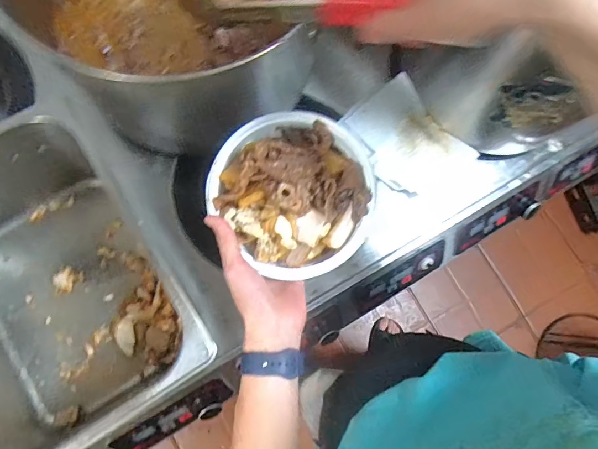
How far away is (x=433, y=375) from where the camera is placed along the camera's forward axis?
393 mm

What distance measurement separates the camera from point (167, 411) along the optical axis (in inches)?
21.32

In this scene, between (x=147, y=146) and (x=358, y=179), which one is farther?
(x=147, y=146)

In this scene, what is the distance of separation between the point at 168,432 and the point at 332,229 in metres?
0.374

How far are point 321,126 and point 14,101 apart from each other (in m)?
0.422

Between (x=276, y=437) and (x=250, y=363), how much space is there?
0.221 feet

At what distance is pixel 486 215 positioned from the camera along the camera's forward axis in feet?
2.035

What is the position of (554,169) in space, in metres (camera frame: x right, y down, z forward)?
(0.381, -0.082, 0.625)

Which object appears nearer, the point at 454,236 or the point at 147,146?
the point at 147,146

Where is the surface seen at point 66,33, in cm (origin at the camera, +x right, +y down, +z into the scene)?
(-29.2, -23.9, 52.5)

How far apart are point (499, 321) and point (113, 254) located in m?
1.333

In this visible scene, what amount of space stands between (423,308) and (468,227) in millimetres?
897

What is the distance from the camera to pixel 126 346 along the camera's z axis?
1.739 feet

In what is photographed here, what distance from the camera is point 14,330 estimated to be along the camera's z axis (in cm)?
53.5

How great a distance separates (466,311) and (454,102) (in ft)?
3.453

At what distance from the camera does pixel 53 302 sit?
21.36 inches

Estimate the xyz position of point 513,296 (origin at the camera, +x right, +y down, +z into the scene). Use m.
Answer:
(0.745, 0.249, 1.457)

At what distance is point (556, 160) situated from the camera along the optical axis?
2.012ft

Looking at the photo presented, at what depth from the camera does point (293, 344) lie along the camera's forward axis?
403 millimetres

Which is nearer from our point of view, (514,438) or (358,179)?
(514,438)

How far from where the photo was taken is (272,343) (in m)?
0.395

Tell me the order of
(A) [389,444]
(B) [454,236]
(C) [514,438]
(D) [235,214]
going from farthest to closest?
(B) [454,236] → (D) [235,214] → (A) [389,444] → (C) [514,438]

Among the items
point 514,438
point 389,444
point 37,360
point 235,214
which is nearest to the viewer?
point 514,438
